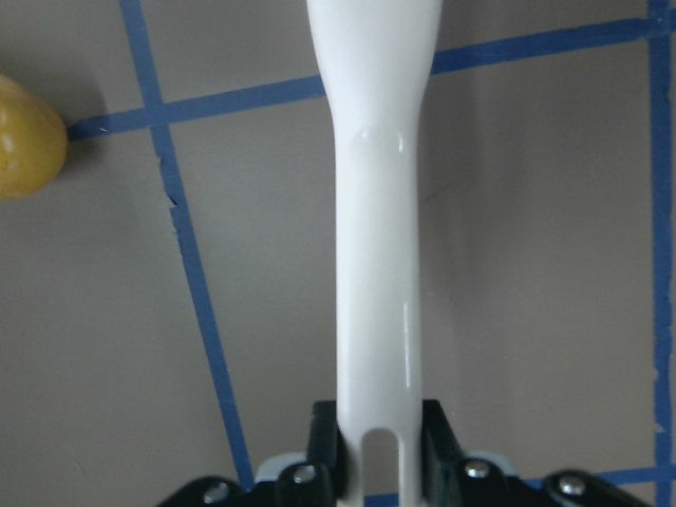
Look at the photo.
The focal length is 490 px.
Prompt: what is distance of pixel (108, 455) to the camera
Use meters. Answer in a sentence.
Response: That's 0.295 m.

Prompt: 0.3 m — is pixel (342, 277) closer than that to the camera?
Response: yep

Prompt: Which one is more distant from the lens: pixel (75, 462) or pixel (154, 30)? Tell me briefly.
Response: Pixel (75, 462), by depth.

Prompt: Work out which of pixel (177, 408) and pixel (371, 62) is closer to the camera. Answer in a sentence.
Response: I'd say pixel (371, 62).

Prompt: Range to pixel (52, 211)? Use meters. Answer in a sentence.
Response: The camera is 0.259 m from pixel (52, 211).

